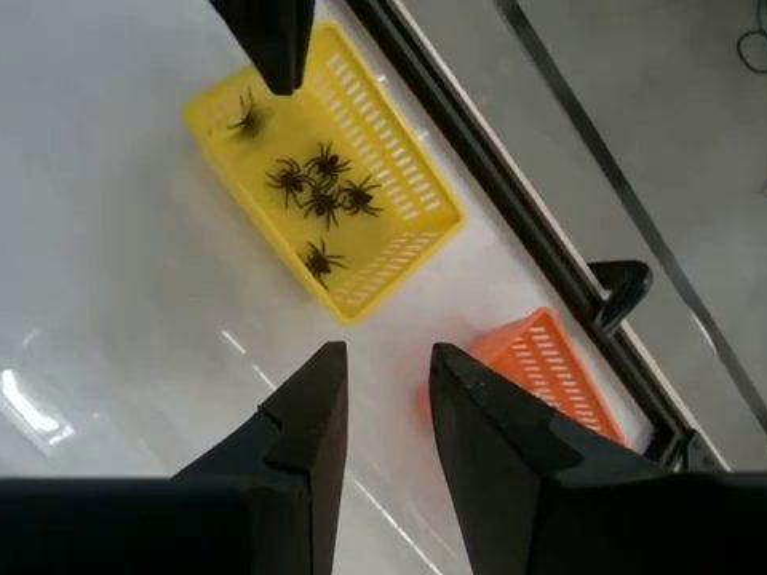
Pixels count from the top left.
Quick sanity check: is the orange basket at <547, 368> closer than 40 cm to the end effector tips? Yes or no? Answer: Yes
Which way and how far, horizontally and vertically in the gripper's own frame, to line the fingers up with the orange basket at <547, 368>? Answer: Right by 13.4 cm, down by 13.6 cm
